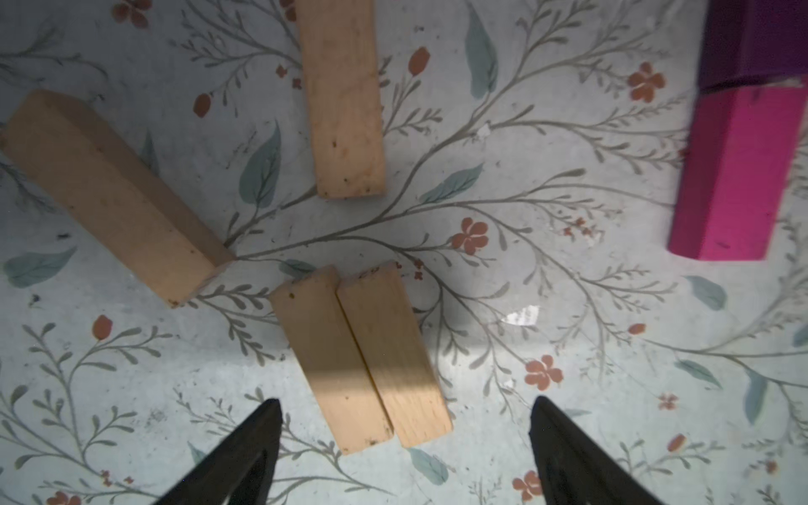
in gripper frame, up/down to the plain tan wooden bar @ column 105, row 186? Answer in centimeters.
Go 6.3 cm up.
Compute the x-y correction (end-effector frame, no approach) needed to point the gripper at the plain tan block @ column 304, row 302. Answer in centimeters.
You'd go 3.8 cm to the left and 2.4 cm up.
In the approach direction, what's the distance between the fingertips and the plain tan wooden bar @ column 105, row 186? Answer in centimeters.
Around 3.3 cm forward.
How far does the hand have to reach forward to get level with the plain tan block @ column 304, row 302? Answer in centimeters.
2.5 cm in the pointing direction.
distance left right from fingers to the plain tan wooden bar @ column 105, row 186? Answer in centimeters.
Estimate: 10.2 cm to the left.
